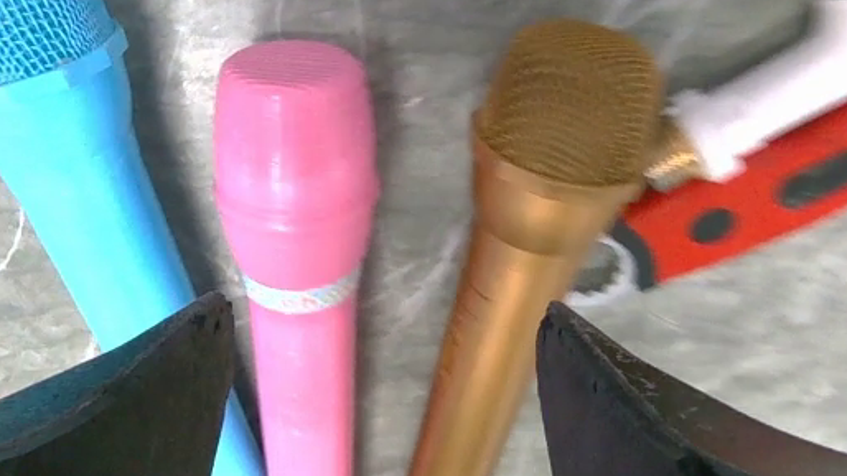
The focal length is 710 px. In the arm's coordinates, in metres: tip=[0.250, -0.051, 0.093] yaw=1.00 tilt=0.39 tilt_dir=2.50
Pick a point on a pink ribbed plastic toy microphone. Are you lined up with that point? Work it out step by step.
Pink ribbed plastic toy microphone: pixel (292, 127)
Where the gripper would land: (389, 154)
Offset right in the image ≈ -0.023 m
Offset up in the image ≈ 0.025 m
Image right, in the arm's axes = (cos(yaw), sin(yaw)) = (cos(1.00), sin(1.00)) = (0.540, 0.841)
Image up, in the arm's axes = (-sin(yaw), cos(yaw)) = (-0.841, 0.540)
Move = offset right * image right + offset up * image up = -0.023 * (0.540, 0.841) + 0.025 * (-0.841, 0.540) = (-0.033, -0.006) m
Target = tip + move = (0.250, -0.051) + (-0.033, -0.006) = (0.217, -0.057) m
Distance to move = sqrt((-0.033)^2 + (-0.006)^2) = 0.034 m
Lined up (within 0.02 m)? 0.034 >= 0.02, so no
